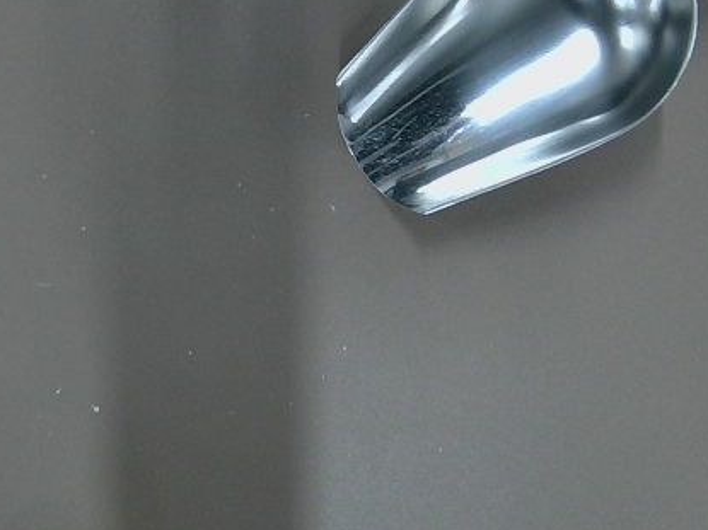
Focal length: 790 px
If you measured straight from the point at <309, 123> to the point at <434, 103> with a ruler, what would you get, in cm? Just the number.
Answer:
5.8
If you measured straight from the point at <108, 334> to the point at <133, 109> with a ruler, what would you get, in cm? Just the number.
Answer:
10.3
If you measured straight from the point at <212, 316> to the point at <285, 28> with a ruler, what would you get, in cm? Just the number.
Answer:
13.3
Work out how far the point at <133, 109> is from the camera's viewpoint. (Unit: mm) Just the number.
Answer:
350
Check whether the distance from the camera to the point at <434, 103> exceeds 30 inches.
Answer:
No
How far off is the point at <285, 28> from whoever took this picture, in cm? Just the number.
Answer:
34.2
